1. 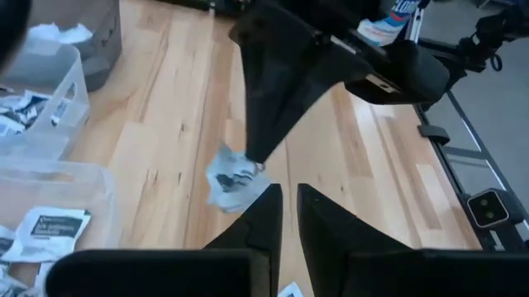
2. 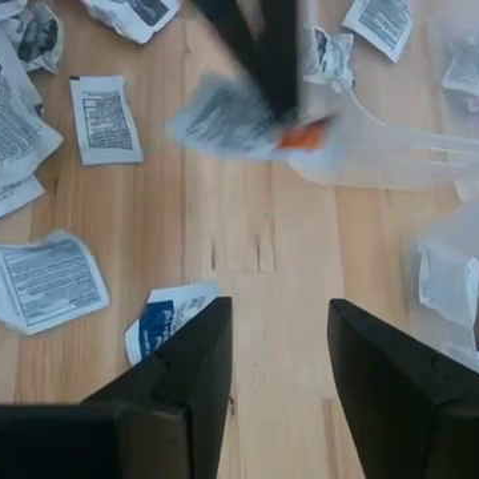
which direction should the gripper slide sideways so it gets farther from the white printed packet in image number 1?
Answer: right
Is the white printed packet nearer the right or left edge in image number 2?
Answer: left
